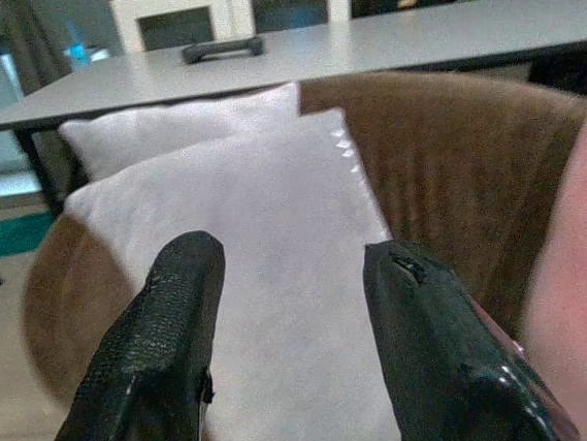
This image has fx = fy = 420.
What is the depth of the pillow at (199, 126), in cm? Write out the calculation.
Actual span ≈ 26.1 cm
Edge pixels: (75, 152), (298, 107)
Apparent span = √((298 - 75)² + (152 - 107)²) = 227 px
Depth = focal length · actual span / apparent span = 420 · 26.1 / 227 = 48.3 cm
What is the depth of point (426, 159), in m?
0.556
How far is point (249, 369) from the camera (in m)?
0.338
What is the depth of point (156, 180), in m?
0.340
